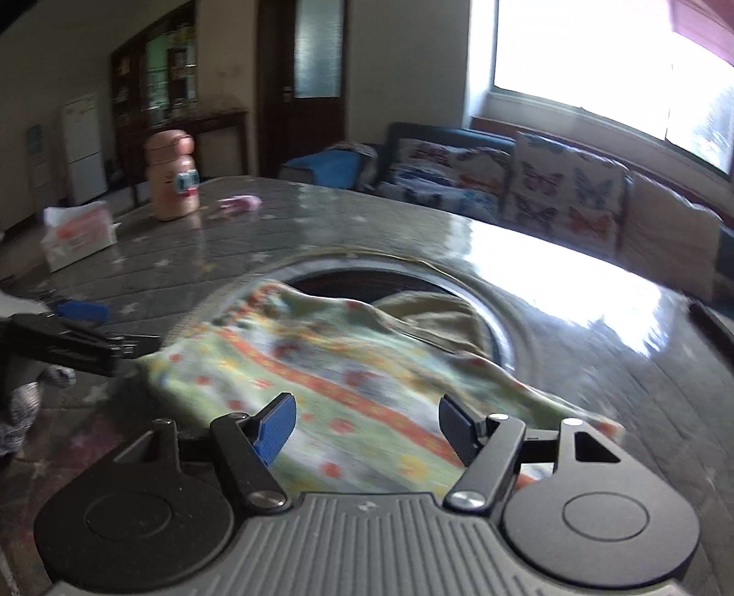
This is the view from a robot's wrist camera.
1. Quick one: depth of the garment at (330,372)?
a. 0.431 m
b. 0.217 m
b. 0.217 m
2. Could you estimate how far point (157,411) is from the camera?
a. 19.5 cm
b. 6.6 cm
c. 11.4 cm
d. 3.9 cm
a. 19.5 cm
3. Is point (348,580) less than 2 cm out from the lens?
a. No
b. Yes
a. No
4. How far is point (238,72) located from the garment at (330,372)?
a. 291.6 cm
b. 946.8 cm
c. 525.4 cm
a. 291.6 cm
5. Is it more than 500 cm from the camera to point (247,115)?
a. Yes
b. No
b. No
